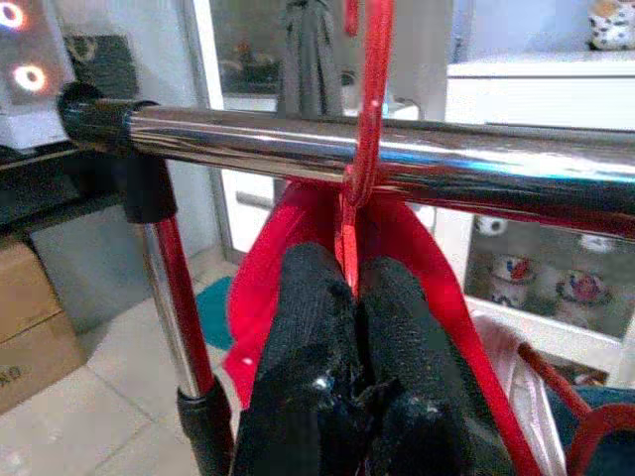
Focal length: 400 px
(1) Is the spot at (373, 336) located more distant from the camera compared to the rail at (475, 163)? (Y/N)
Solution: N.
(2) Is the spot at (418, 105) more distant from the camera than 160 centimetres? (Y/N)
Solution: N.
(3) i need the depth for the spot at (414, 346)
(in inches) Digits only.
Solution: 2.4
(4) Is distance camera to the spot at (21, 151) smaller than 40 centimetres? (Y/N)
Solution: N.
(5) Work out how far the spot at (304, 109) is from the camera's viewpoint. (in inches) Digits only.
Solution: 39.7
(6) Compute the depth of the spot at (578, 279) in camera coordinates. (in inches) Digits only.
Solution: 27.2
